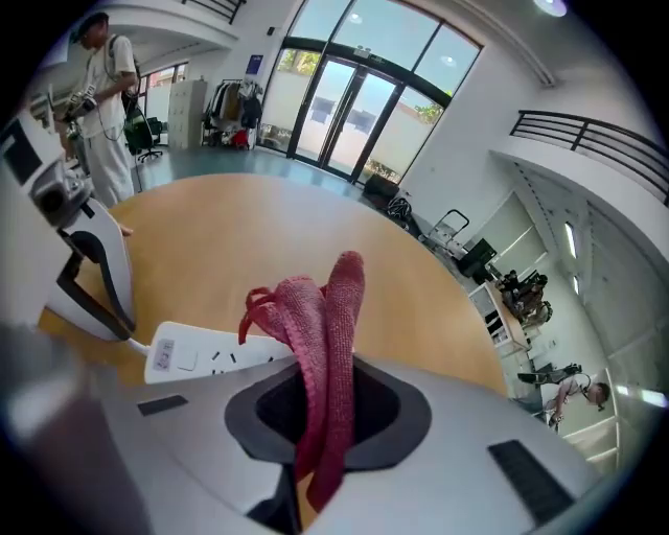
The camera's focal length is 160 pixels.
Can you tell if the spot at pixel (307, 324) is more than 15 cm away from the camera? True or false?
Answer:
False
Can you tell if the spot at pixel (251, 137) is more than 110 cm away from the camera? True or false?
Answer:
True
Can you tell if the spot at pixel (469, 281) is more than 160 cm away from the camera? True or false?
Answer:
True
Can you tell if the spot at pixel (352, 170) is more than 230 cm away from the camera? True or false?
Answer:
True
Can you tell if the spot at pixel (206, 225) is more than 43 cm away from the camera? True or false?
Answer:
False
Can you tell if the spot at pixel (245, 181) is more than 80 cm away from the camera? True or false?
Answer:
False
